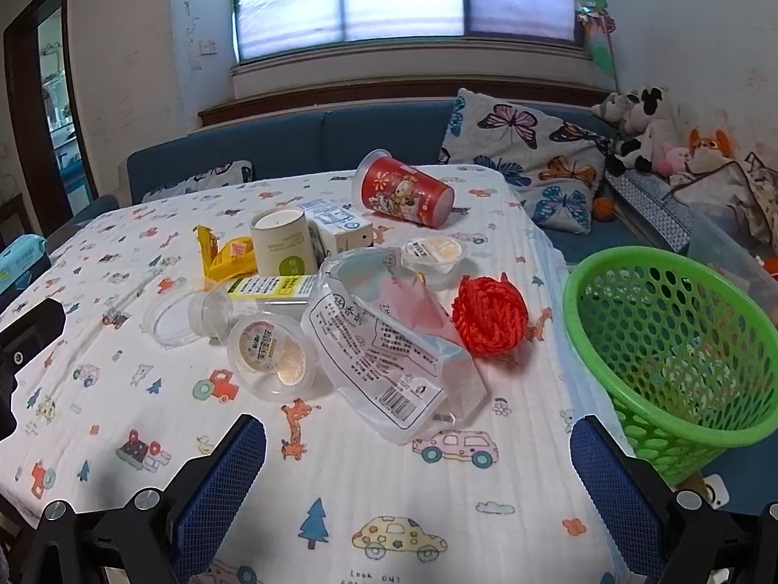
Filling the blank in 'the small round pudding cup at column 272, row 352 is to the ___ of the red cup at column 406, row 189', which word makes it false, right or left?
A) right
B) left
A)
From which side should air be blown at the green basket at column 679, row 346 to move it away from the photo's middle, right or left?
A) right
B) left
B)
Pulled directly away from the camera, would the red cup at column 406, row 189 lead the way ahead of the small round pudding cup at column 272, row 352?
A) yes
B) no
A)
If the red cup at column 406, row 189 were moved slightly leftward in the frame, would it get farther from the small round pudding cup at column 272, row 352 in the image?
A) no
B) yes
A)
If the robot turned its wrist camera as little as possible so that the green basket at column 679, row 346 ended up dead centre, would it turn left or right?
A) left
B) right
B)
